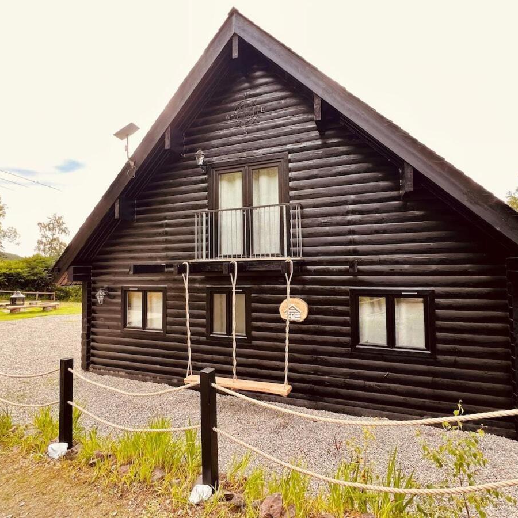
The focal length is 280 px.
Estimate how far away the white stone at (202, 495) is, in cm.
293.4
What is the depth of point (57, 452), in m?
3.871
